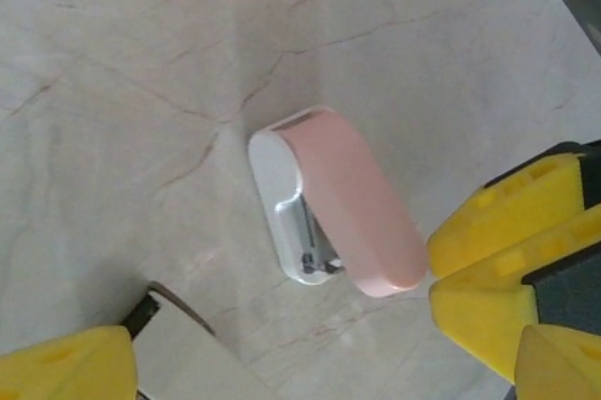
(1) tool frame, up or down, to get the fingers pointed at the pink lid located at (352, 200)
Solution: down
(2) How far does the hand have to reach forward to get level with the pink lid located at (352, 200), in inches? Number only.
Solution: 3.2
